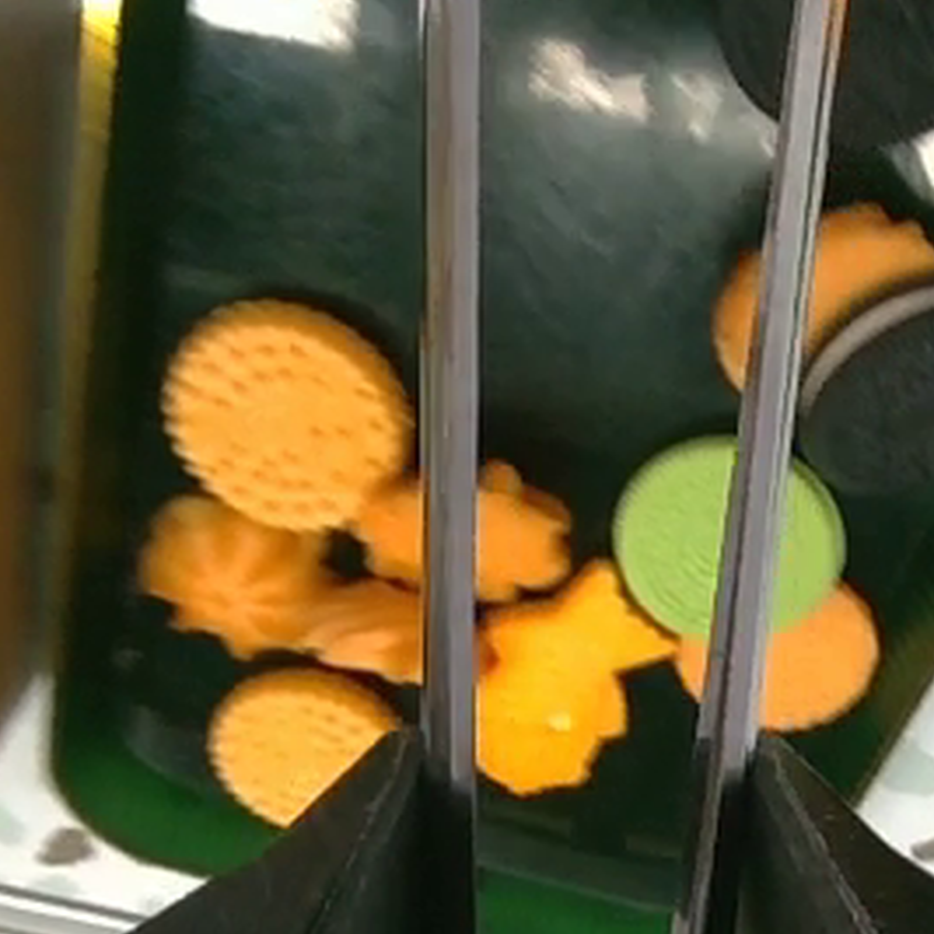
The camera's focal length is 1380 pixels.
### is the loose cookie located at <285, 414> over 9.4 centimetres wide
no

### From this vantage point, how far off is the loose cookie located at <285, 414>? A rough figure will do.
around 0.27 metres

